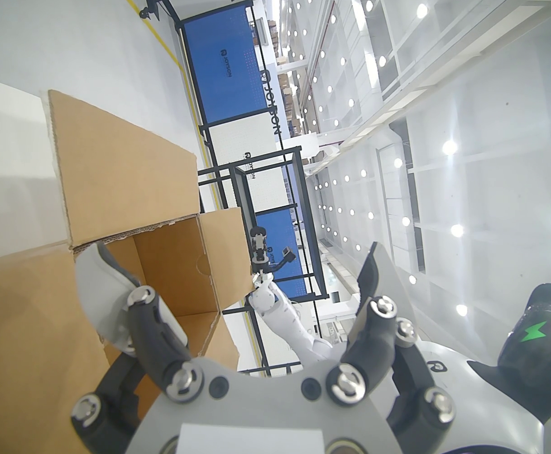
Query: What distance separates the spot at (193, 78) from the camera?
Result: approx. 9.6 ft
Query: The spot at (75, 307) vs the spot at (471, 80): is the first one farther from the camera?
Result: no
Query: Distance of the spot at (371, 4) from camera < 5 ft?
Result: no
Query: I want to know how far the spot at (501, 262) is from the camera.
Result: approx. 10.3 ft
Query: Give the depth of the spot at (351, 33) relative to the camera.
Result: approx. 13.9 ft
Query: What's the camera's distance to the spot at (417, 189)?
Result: approx. 14.5 ft
